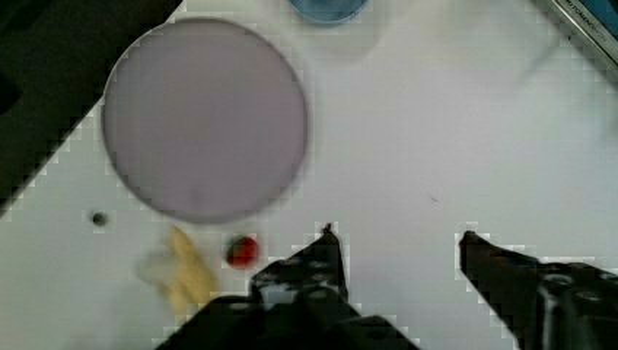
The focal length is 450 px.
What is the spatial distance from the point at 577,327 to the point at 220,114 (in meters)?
0.41

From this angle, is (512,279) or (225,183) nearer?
(512,279)

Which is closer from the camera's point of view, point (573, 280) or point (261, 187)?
point (573, 280)

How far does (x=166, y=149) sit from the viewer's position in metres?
0.47

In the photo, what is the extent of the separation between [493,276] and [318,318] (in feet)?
0.28

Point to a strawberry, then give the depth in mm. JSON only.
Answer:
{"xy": [242, 250], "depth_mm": 524}

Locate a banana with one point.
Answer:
(181, 274)

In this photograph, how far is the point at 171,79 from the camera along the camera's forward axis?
0.46 metres

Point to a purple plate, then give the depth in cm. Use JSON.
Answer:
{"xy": [203, 121], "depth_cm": 46.8}

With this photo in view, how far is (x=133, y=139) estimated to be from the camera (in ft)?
1.52

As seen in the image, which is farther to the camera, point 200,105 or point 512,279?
point 200,105

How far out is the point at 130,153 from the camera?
46.2 cm

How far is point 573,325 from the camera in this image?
4.26 inches

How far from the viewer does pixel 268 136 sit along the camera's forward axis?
18.64 inches

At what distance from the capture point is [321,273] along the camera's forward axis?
0.412ft

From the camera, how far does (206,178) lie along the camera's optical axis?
0.47 meters

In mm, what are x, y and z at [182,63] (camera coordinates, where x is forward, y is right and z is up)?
(463, -138, 112)

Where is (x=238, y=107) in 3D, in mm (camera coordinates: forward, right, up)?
(471, -82, 68)

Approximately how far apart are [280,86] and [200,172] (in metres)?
0.12
